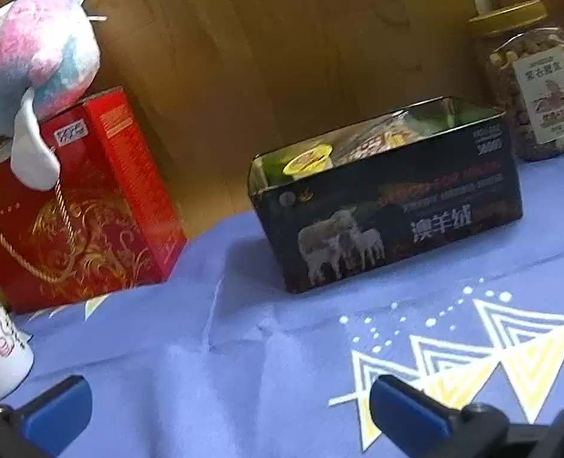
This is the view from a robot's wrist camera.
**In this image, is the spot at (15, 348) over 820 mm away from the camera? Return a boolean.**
False

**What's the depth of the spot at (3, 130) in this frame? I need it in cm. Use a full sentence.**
From the viewpoint of this photo, the spot at (3, 130) is 34.7 cm away.

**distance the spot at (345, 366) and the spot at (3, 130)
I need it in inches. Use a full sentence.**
Taking depth into account, the spot at (345, 366) and the spot at (3, 130) are 14.0 in apart.

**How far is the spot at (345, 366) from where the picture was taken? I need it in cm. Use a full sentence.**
The camera is separated from the spot at (345, 366) by 24.2 cm.

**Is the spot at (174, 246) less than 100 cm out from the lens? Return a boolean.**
True

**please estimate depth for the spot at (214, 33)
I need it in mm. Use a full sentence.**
In this image, the depth of the spot at (214, 33) is roughly 442 mm.

